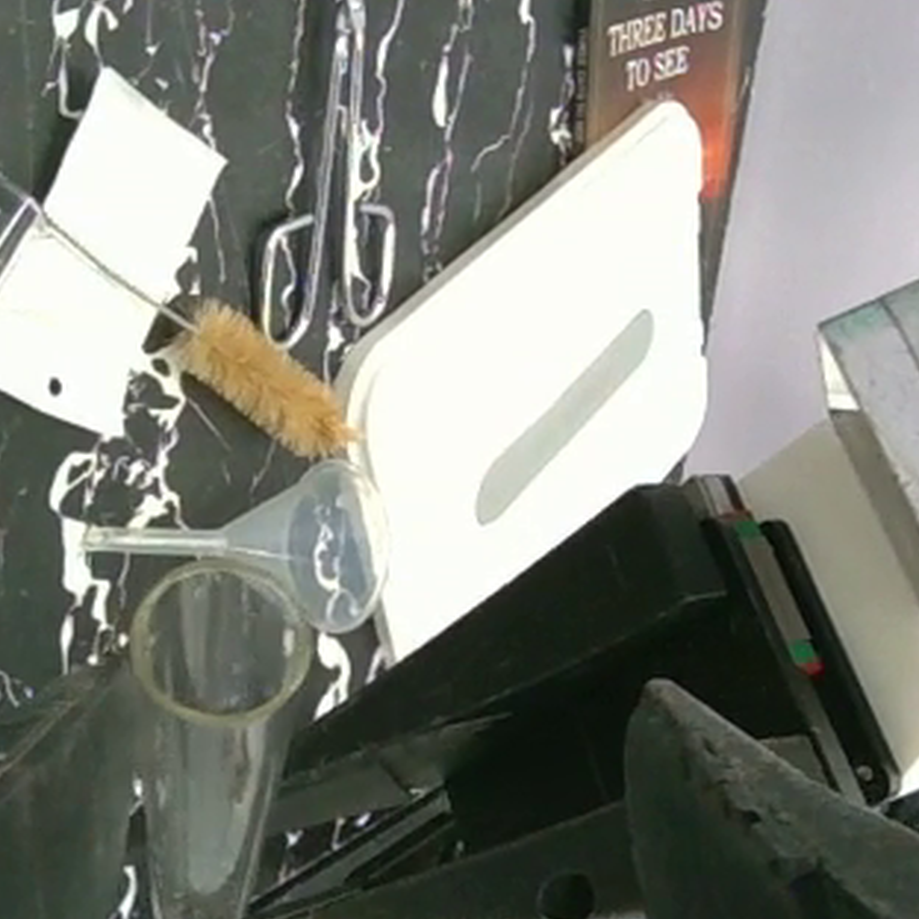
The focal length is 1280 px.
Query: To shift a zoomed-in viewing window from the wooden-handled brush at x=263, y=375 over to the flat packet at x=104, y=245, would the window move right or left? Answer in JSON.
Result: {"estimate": "left"}
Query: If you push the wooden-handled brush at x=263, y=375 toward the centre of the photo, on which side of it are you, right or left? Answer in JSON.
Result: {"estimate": "left"}
